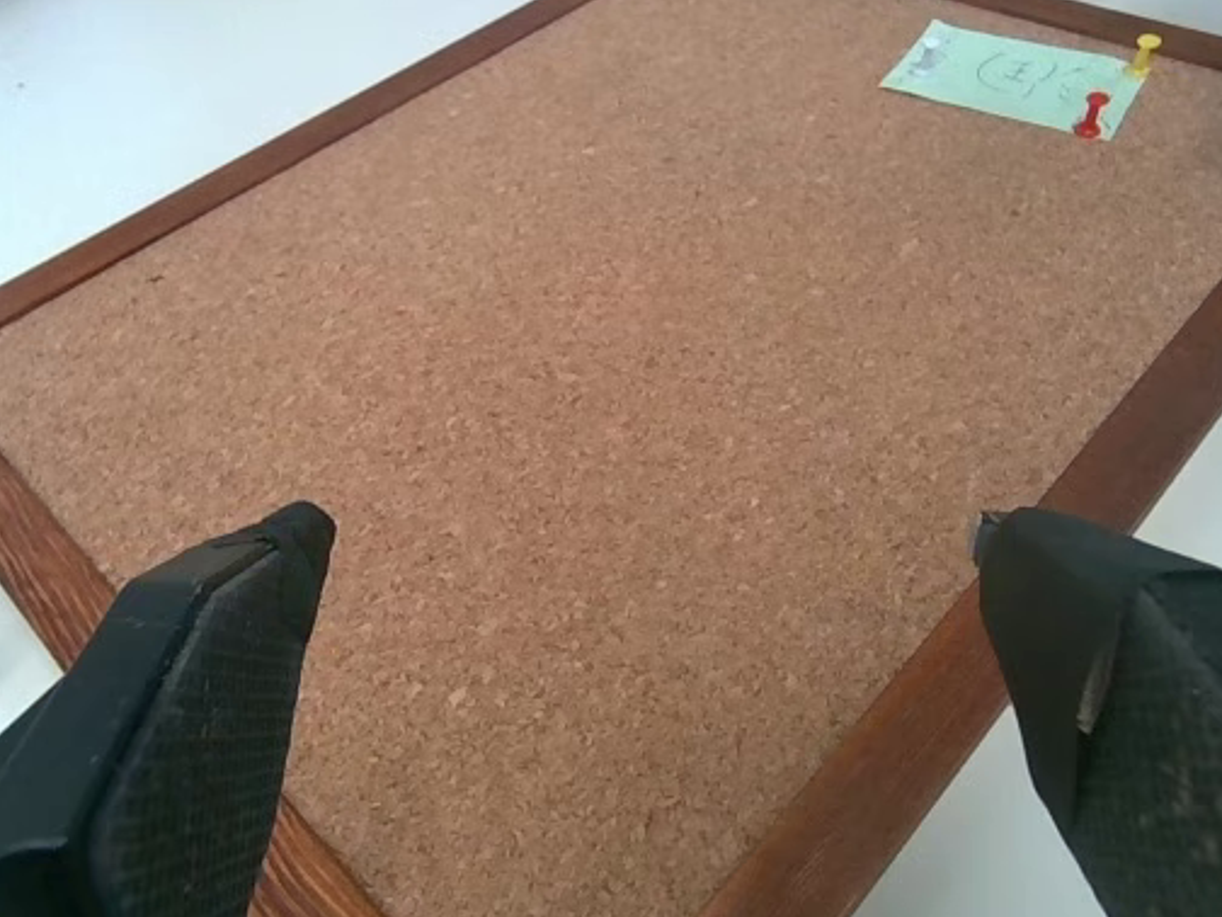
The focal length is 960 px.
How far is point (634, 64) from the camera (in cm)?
36.7
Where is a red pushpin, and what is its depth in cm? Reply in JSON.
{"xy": [1087, 127], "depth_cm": 30.4}
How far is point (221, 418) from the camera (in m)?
0.265
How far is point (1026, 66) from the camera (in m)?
0.337
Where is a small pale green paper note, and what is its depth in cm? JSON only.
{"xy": [1026, 81], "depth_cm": 32.9}
